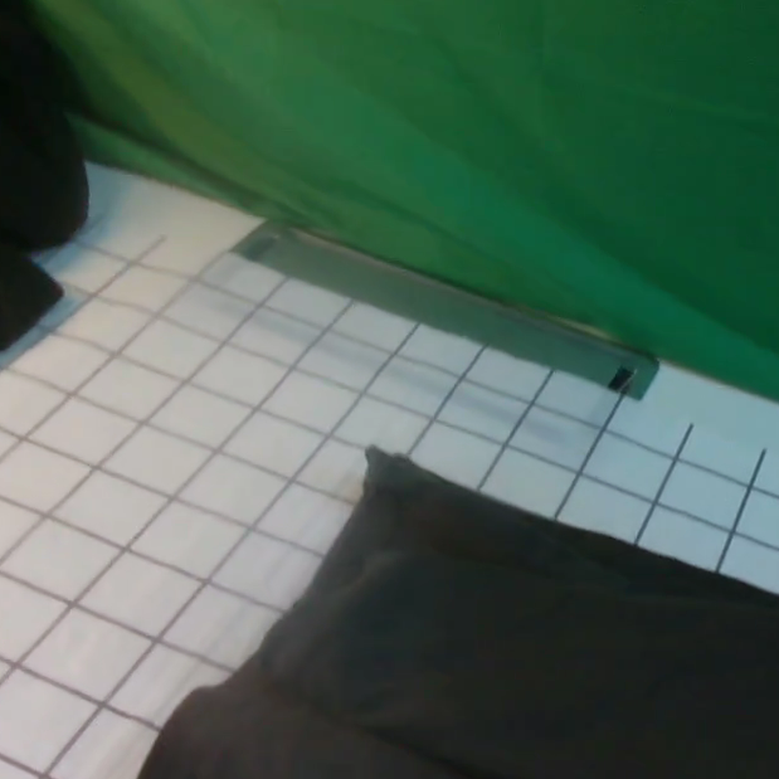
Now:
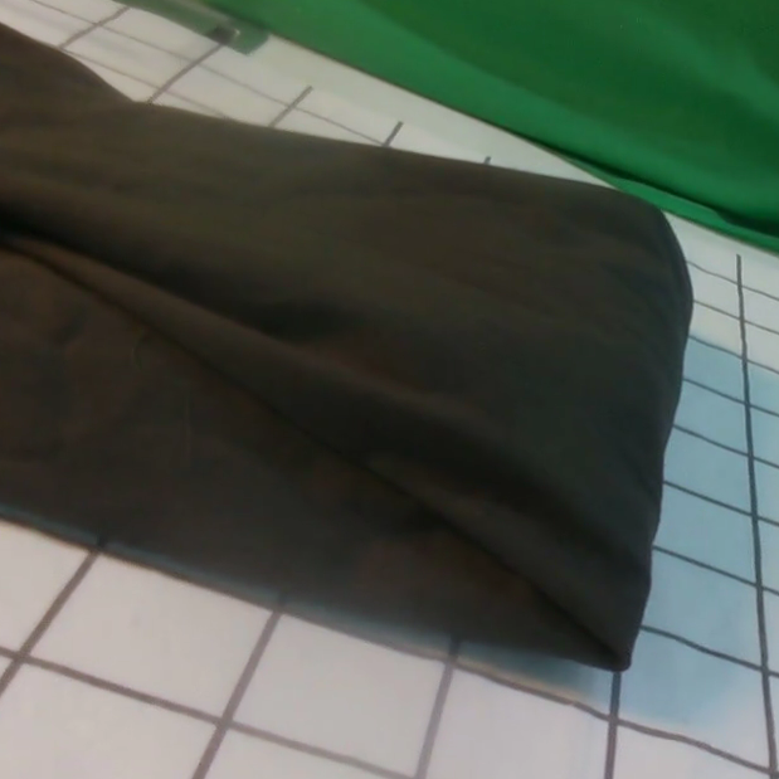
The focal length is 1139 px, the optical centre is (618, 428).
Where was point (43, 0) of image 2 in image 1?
[494, 385]
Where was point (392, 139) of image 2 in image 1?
[758, 481]
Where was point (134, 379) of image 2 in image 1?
out of view
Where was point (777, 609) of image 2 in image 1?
out of view
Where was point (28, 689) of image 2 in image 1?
out of view
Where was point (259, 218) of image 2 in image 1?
[655, 726]
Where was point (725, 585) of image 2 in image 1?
out of view
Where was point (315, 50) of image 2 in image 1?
[696, 374]
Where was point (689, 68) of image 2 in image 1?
out of view
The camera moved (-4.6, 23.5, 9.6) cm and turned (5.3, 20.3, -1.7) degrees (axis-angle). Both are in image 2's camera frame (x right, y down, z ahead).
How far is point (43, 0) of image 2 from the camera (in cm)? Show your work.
Match in image 1: (494, 385)
Lens distortion: small
Corrected for the turn = (494, 385) rotated by (-5.3, -20.3, 1.7) degrees = (49, 482)
Disparity in y = 482 - 0 = 482 px
Pixels from centre = 482 - 428 = 54 px
Depth = (focal length * move down - pixels from centre * move ahead) / disparity = (1139 * 23.5 - 54 * 9.6) / 482 = (26766.5 - 518.4) / 482 = 26248.1 / 482 = 54.5 cm
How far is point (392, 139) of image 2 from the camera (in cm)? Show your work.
Match in image 1: (758, 481)
Lens distortion: small
Corrected for the turn = (758, 481) rotated by (-5.3, -20.3, 1.7) degrees = (345, 589)
Disparity in y = 589 - 139 = 450 px
Pixels from centre = 589 - 428 = 161 px
Depth = (focal length * move down - pixels from centre * move ahead) / disparity = (1139 * 23.5 - 161 * 9.6) / 450 = (26766.5 - 1545.6) / 450 = 25220.9 / 450 = 56.0 cm
